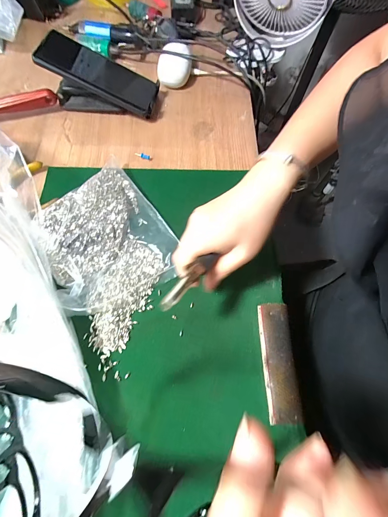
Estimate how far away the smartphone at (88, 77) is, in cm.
39.3
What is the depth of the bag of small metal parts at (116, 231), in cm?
31.4
